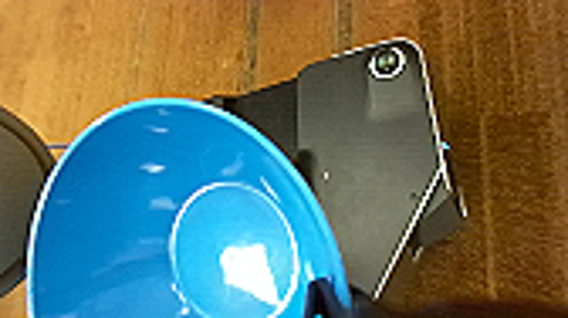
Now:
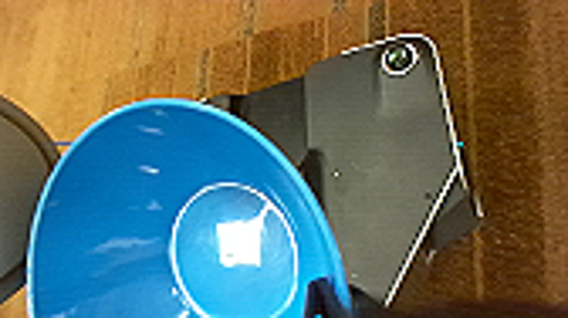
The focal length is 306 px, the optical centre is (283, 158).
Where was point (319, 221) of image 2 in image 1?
on the gripper
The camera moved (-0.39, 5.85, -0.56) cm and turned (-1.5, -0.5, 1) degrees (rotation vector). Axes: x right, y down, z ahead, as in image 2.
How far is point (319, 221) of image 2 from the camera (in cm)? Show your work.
Same point in image 1: it moves with the camera, so can't triangulate
Depth by eye ≈ 12.2 cm
